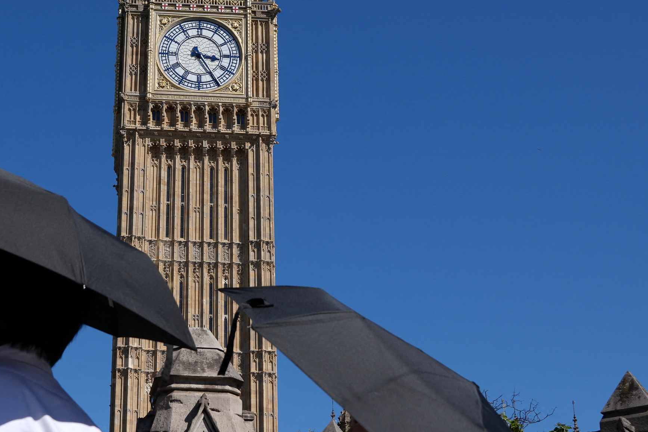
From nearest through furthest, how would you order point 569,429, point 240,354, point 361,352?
point 361,352
point 569,429
point 240,354

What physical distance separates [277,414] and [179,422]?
154 ft

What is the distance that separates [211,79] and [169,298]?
2129 inches

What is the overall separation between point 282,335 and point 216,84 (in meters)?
54.4

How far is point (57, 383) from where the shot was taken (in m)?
2.59

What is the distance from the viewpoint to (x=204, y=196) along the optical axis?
5605cm

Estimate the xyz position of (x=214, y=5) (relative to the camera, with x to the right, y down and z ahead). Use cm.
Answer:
(-573, -1105, 5746)

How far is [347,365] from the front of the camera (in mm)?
2829

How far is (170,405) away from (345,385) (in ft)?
13.7

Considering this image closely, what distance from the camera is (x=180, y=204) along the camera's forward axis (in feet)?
183

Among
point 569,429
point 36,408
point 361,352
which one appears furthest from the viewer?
point 569,429

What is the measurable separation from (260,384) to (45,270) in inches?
1982

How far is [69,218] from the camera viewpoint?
2.80m

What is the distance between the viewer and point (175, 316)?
323 centimetres

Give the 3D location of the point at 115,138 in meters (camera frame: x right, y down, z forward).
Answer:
(-11.15, -4.16, 58.03)

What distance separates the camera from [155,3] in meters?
56.4

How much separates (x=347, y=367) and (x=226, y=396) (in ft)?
13.5

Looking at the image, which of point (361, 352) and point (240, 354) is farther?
point (240, 354)

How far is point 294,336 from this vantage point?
9.42 ft

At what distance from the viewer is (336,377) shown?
2.75 m

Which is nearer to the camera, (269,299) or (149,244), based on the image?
(269,299)

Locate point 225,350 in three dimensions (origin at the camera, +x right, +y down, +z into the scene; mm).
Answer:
(-463, 632, 5146)

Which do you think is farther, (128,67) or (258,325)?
(128,67)
